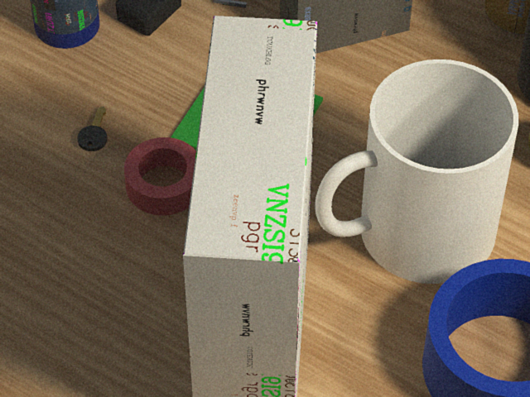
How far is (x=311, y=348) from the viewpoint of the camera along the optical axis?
0.99 m

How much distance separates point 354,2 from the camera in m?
1.11

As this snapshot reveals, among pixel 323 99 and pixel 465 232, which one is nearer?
pixel 465 232

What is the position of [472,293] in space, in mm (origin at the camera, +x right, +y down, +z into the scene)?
(126, 58, 977)

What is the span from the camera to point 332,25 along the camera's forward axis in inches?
44.08

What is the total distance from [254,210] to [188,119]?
29.7cm

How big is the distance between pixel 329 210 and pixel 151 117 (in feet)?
0.59

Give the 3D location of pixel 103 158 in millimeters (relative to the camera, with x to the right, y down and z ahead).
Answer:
(-108, -27, 1082)

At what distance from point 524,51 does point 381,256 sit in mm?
183

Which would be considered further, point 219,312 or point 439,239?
point 439,239

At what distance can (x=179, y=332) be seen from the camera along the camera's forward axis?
1.00 metres

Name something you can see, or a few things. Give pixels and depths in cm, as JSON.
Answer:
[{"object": "box", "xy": [251, 208], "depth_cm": 81.1}, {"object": "mug", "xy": [417, 199], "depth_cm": 95.5}]

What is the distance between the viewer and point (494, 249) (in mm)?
1037

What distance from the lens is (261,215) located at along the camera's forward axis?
0.81 metres

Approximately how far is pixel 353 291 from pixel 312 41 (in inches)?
7.95

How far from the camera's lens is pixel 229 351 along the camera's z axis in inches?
34.03

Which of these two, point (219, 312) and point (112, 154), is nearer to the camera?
point (219, 312)

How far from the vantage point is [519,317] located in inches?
39.46
